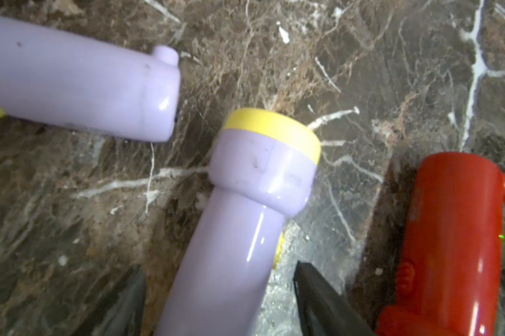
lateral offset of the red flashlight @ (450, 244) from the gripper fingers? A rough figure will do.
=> About 12 cm right, I think.
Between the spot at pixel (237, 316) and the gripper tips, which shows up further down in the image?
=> The spot at pixel (237, 316) is further down in the image.
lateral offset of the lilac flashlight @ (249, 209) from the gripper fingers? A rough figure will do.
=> About 1 cm right, I think.
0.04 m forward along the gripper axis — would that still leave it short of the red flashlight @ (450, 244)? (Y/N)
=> N
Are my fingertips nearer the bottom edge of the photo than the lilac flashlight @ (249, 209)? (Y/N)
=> Y.
